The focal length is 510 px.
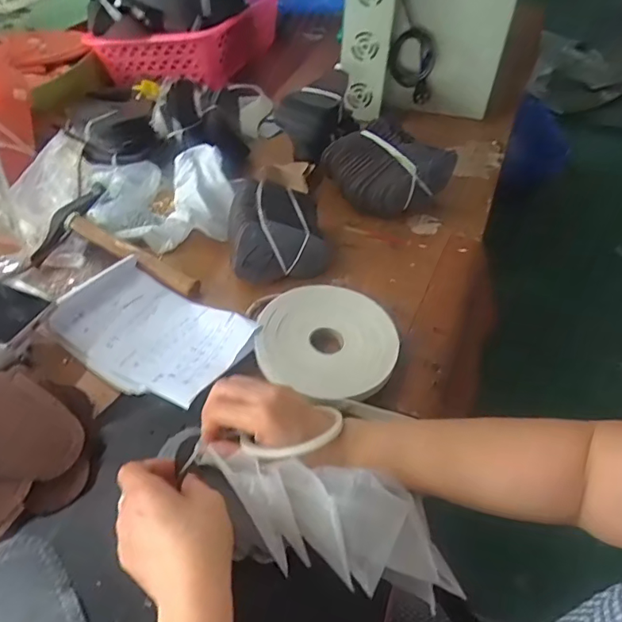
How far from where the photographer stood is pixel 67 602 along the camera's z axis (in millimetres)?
386

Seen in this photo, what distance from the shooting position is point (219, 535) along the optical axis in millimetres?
343

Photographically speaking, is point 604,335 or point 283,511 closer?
point 283,511

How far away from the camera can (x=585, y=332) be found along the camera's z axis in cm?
156.8

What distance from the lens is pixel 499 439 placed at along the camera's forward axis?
1.408 ft

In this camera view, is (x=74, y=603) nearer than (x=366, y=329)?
Yes

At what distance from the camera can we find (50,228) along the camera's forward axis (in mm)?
707

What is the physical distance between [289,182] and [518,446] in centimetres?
56.3

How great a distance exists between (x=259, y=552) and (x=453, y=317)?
1.218 feet

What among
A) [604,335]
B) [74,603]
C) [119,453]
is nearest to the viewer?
[74,603]

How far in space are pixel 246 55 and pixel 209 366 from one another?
3.151 ft

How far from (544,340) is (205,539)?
59.32 inches

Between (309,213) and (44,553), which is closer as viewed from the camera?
(44,553)

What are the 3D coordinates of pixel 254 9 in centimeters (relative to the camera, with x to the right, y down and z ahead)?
(-12.3, -65.6, 111.1)

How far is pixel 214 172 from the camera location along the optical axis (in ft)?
2.335

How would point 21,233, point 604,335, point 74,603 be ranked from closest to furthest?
point 74,603 → point 21,233 → point 604,335

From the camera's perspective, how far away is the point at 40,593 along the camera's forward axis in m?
0.388

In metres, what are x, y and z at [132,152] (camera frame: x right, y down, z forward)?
(-0.279, -0.247, 0.797)

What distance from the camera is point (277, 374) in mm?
548

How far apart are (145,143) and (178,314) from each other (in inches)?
14.17

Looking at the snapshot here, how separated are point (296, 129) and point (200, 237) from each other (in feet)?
0.867

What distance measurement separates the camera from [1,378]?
488 millimetres

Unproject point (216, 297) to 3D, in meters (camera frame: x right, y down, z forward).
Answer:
(-0.122, -0.018, 0.655)
